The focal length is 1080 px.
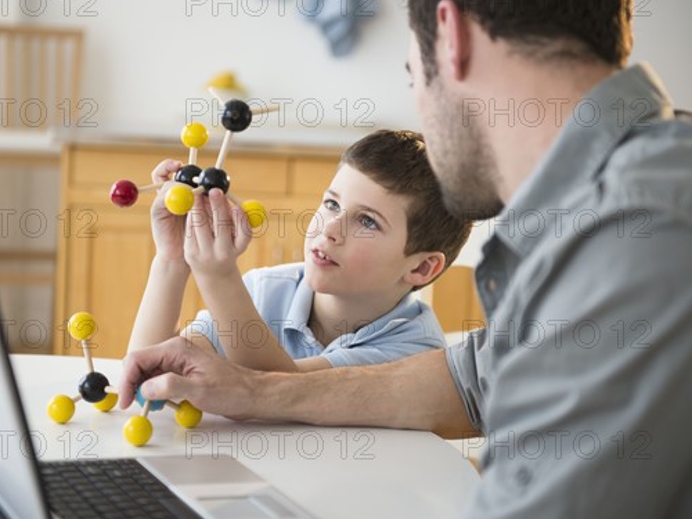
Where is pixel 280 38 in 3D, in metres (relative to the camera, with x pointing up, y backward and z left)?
(0.93, -4.50, 0.27)

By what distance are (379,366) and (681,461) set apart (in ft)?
1.92

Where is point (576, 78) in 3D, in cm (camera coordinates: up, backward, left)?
(15, -89, -19)

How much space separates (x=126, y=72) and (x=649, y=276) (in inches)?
156

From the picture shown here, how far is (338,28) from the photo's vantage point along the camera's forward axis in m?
4.42

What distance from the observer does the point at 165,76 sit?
14.5 ft

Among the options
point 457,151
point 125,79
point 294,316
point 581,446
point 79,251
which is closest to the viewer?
point 581,446

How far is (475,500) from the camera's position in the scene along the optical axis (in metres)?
0.72

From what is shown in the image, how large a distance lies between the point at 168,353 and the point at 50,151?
2989mm

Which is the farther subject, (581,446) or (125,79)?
(125,79)

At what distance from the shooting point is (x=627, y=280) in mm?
683

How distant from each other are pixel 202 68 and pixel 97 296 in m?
1.51

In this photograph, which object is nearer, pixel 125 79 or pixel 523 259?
pixel 523 259

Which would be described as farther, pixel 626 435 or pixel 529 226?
pixel 529 226

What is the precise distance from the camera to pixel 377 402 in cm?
119

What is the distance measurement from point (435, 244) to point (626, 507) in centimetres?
101

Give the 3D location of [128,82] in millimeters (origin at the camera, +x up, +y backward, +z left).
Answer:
(726, -4403, 894)

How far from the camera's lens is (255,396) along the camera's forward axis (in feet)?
3.79

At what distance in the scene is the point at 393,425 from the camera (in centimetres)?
119

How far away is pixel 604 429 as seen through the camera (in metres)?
0.68

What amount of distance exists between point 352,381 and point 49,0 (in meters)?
3.52

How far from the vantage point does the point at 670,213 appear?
690 millimetres

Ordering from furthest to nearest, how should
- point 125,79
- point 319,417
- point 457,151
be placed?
point 125,79
point 319,417
point 457,151
